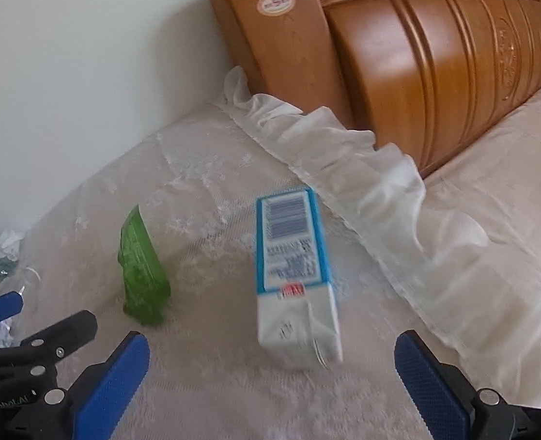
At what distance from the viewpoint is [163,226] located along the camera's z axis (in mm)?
304

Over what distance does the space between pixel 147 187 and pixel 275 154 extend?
17.1 centimetres

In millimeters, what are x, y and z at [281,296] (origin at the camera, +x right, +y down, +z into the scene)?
(6, 41, 156)

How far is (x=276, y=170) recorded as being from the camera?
0.31m

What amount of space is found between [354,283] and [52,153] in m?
0.49

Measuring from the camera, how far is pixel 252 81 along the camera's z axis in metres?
0.42

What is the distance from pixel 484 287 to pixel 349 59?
38.4 centimetres

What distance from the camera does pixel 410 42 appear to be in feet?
1.41

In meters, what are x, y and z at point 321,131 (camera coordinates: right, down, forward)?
(0.055, -0.098, 0.317)

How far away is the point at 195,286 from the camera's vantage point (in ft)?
0.81

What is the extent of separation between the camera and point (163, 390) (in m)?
0.19

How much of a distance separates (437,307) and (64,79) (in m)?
0.54

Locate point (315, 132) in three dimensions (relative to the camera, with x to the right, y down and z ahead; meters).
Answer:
(0.049, -0.098, 0.320)

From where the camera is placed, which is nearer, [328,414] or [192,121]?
[328,414]

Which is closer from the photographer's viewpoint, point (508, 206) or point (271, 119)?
point (271, 119)

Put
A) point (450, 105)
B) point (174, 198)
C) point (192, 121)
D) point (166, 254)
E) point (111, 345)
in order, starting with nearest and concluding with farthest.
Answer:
point (111, 345)
point (166, 254)
point (174, 198)
point (192, 121)
point (450, 105)

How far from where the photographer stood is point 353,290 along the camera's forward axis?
0.696ft

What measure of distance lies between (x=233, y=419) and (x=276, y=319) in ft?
0.30

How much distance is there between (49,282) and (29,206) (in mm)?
206

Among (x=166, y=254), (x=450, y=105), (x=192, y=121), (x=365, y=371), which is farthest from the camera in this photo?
(x=450, y=105)

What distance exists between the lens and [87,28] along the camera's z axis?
0.32 meters

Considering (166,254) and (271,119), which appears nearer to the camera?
(166,254)

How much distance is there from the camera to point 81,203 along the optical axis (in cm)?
40.3
